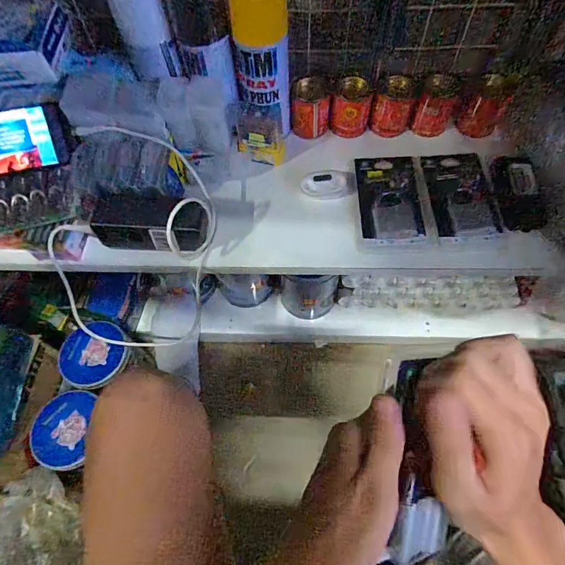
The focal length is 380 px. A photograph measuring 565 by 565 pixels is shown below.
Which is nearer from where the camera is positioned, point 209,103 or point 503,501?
point 503,501

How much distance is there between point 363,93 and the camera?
1.743 feet

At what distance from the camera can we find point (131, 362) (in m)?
0.68

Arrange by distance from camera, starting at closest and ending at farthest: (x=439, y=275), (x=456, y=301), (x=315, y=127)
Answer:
(x=315, y=127), (x=439, y=275), (x=456, y=301)

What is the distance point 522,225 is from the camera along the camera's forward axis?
19.94 inches

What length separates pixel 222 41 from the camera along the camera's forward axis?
0.46 meters

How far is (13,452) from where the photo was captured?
1.826 ft

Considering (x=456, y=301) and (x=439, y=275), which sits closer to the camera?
(x=439, y=275)

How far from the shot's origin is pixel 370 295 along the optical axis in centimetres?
73.2

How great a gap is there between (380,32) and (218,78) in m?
0.22

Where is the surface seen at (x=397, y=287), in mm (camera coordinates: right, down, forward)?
(211, 9, 700)

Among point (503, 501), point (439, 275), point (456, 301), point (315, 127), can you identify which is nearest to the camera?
point (503, 501)

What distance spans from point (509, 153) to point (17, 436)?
2.666 feet

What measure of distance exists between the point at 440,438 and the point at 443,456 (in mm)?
11

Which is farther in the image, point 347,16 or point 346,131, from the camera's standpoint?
point 346,131

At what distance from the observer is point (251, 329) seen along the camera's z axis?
2.607 ft

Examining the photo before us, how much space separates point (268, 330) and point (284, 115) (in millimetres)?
427

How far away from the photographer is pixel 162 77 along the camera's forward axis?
473 millimetres

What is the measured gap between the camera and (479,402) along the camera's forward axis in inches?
8.12

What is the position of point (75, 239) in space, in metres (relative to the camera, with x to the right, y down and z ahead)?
(-0.269, -0.056, 0.497)

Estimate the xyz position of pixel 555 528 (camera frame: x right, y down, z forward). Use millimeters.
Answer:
(167, 150, 234)

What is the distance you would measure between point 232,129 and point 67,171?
221mm

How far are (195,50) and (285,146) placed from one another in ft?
0.56
